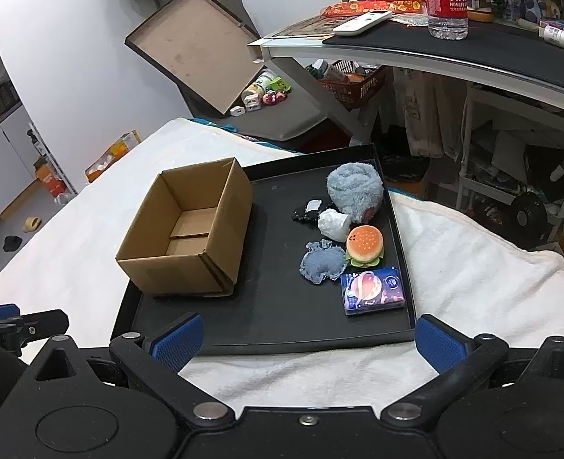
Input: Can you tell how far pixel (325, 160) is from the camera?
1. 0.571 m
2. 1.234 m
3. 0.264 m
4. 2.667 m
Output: 1.
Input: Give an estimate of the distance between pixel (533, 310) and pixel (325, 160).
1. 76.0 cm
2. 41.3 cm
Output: 2.
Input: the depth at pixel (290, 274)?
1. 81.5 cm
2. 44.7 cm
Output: 2.
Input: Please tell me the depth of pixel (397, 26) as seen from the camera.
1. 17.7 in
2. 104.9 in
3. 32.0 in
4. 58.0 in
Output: 1.
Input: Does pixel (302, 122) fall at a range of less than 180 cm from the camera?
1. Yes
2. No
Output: 1.
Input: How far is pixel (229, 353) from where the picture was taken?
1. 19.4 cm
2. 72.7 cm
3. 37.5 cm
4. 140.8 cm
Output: 3.
